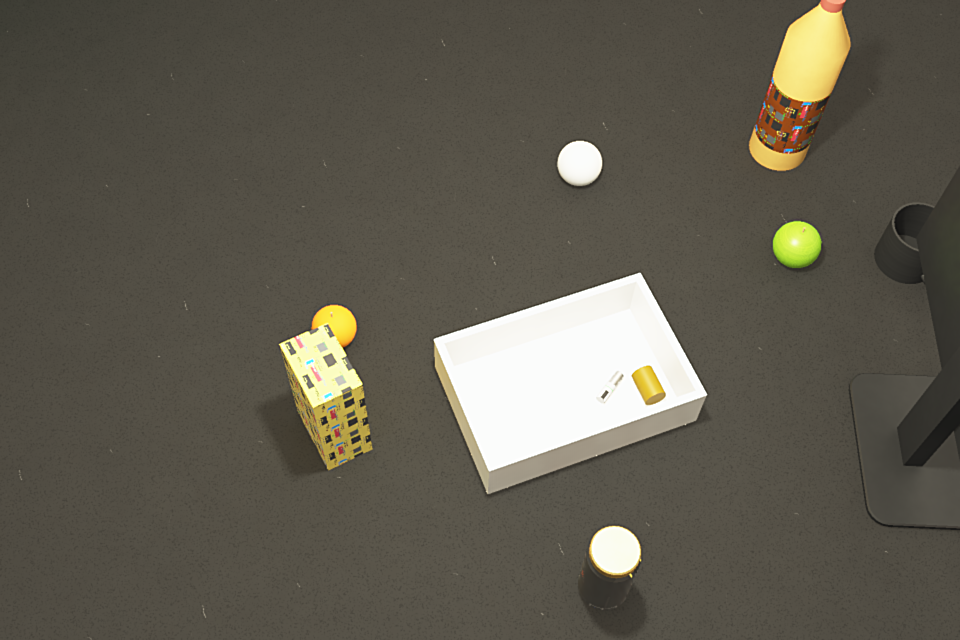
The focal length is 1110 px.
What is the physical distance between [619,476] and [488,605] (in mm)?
242

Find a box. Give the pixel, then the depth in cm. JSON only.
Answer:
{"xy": [327, 395], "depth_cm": 130.2}

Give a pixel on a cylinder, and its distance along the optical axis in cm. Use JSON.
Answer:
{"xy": [648, 385], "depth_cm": 148.5}

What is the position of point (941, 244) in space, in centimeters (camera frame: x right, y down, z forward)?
(59.3, -9.7, 143.2)

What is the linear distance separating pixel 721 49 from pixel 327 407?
3.174 feet

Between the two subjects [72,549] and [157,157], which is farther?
[157,157]

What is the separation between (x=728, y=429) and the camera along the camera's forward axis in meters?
1.491

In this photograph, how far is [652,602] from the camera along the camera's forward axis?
1367mm

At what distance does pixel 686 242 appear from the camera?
5.407 ft

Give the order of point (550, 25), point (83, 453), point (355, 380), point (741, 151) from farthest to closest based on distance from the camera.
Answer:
point (550, 25) → point (741, 151) → point (83, 453) → point (355, 380)

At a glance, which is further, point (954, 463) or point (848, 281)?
point (848, 281)

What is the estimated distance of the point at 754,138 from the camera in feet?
5.629

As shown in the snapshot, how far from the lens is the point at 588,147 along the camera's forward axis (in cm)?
165.5

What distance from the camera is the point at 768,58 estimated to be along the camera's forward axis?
1844 millimetres

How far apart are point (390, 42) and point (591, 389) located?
713 millimetres

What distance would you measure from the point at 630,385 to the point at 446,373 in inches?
10.13

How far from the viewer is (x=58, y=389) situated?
4.935ft

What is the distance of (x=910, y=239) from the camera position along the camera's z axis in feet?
5.423

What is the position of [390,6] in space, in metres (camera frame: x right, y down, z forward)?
(-0.152, -0.532, 1.892)
